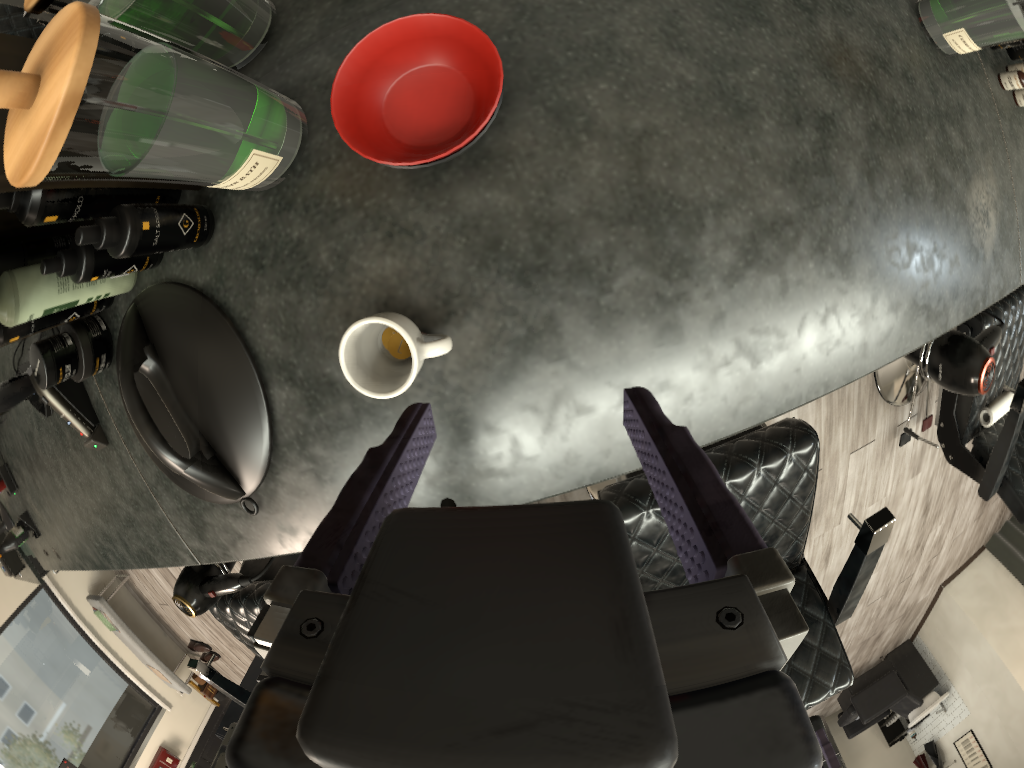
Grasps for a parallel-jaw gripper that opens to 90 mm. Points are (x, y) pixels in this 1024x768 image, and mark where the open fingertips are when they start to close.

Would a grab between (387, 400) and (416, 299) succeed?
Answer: Yes

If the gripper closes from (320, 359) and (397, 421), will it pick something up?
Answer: No

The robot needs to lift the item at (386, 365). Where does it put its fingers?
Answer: [[358, 306], [427, 384]]

